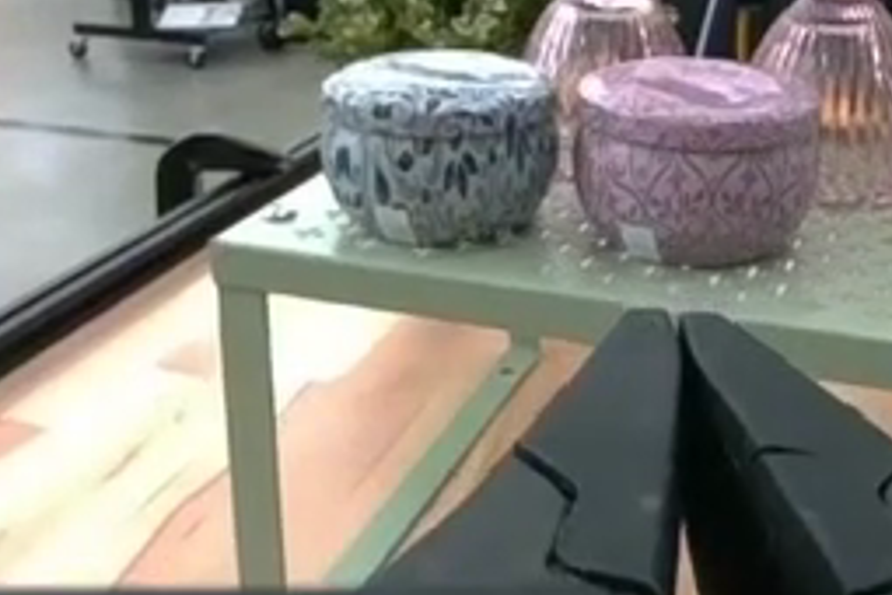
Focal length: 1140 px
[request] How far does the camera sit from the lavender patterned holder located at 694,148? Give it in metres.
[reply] 0.296 m
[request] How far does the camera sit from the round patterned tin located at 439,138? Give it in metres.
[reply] 0.306 m
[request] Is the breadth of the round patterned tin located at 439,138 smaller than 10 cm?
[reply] yes
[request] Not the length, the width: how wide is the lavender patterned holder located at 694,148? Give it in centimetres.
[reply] 6.7 cm
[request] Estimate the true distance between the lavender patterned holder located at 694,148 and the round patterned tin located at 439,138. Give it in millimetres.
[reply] 68 mm
